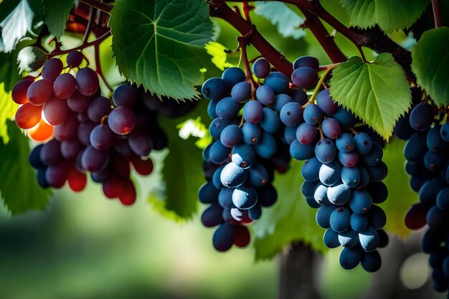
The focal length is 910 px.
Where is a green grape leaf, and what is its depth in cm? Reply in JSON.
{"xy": [181, 166], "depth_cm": 86.4}
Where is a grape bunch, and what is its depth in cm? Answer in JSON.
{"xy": [338, 171], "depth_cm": 64.9}
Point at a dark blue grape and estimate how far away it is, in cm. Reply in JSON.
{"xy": [416, 148], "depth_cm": 70.4}
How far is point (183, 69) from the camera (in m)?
0.666
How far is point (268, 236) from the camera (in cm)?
99.1
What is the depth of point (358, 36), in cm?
71.1
